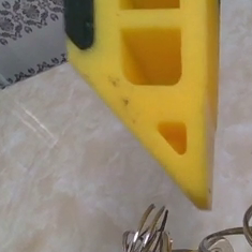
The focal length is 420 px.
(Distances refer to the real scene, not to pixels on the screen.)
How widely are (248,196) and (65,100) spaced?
35.7 centimetres

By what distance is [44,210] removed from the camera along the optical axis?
0.523m

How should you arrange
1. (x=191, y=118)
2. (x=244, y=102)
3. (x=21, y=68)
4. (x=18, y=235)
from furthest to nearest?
(x=21, y=68) > (x=18, y=235) > (x=244, y=102) > (x=191, y=118)

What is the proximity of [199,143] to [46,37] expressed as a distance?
0.757 m

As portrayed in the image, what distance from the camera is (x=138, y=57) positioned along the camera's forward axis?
8.1 cm

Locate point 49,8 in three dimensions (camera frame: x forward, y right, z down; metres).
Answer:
(0.748, -0.129, -0.201)

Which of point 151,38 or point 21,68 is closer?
point 151,38

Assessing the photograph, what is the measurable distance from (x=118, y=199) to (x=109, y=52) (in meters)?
0.404

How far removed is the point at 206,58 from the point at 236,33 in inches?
19.42

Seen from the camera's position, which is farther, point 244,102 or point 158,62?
point 244,102

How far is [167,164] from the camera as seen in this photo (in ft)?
0.245

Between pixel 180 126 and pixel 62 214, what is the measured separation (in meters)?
0.448

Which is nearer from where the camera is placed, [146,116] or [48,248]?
[146,116]

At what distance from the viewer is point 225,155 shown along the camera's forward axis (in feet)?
1.399

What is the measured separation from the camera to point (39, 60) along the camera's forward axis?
840mm

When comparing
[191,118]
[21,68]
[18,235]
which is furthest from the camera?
[21,68]

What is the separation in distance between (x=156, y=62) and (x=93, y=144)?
0.475 m

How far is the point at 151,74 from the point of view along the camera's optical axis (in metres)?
0.085

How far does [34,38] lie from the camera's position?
0.800 meters

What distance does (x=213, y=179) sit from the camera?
415mm

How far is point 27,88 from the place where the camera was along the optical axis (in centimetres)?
74.6

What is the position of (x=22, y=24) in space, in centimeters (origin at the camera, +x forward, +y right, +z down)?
(78.1, -18.2, -18.1)

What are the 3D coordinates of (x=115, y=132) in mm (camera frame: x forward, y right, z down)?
(543, -13, 9)
